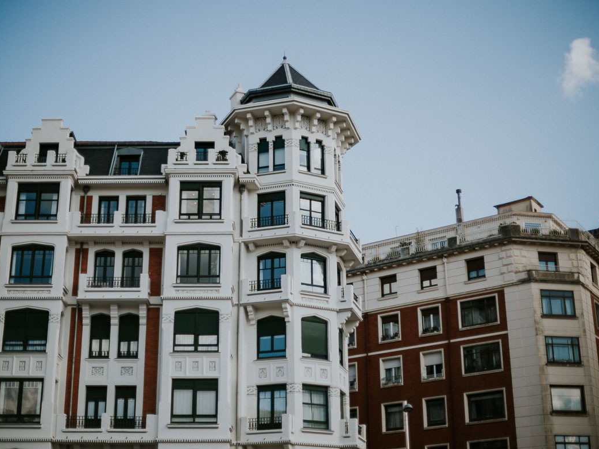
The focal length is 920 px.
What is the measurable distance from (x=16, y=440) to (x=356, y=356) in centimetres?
3158

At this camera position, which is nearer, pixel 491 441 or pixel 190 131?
pixel 190 131

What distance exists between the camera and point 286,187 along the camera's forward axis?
53.2 meters

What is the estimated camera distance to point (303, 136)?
54688 mm

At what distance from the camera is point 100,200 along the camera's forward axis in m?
53.4

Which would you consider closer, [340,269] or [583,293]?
[340,269]

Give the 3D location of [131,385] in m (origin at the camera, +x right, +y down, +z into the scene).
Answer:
(-8.94, 8.59, 49.10)

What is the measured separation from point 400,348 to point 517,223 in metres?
12.9

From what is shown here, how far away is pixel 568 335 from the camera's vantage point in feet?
213

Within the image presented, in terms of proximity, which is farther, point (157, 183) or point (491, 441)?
point (491, 441)

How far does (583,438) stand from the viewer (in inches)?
2449

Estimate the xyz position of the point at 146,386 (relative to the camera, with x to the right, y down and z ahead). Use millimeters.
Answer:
(-8157, 8600, 48975)

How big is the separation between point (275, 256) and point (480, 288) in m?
21.9

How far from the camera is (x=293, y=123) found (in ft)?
178

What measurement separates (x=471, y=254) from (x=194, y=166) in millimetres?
26191

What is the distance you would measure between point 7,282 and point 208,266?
35.8 feet

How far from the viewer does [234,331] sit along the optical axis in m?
50.4

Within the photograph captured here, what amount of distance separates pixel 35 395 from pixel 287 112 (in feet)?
69.4

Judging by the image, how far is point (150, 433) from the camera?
47.3 meters

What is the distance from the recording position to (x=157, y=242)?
5210cm

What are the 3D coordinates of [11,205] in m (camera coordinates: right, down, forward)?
(-16.16, -1.08, 51.67)
